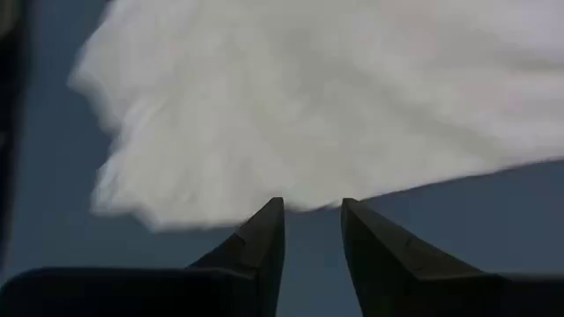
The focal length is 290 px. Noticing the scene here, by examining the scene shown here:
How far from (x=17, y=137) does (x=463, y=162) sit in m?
0.37

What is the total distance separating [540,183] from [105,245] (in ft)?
1.09

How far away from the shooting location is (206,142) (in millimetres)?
233

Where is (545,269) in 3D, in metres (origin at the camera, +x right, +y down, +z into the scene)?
(0.172, 0.072, 0.186)

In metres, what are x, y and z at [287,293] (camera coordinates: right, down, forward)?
(0.003, 0.100, 0.213)

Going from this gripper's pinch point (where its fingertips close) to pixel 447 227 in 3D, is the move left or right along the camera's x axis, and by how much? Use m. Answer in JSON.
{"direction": "right", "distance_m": 0.103}

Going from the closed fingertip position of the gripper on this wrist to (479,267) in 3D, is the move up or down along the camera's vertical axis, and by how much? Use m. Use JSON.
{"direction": "down", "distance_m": 0.054}

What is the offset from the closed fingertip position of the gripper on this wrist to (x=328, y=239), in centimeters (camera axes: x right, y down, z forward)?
(2.2, 3.9, 9.9)

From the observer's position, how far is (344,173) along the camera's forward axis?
8.40 inches

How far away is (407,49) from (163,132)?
202 mm

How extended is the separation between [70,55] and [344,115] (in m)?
0.25

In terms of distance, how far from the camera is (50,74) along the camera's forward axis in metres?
0.26

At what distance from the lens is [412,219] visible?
0.20 metres

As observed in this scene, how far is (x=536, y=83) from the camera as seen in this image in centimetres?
19.8

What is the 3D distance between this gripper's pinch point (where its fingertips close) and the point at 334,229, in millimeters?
107

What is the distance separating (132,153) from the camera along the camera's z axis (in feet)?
0.79

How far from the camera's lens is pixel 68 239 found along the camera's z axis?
0.799ft

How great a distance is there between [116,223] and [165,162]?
6.6cm

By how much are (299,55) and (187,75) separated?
93mm

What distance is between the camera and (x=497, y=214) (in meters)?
0.20

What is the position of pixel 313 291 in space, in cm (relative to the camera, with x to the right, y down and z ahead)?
(2.2, 9.7, 20.9)

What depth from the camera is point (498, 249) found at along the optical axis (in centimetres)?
19.4
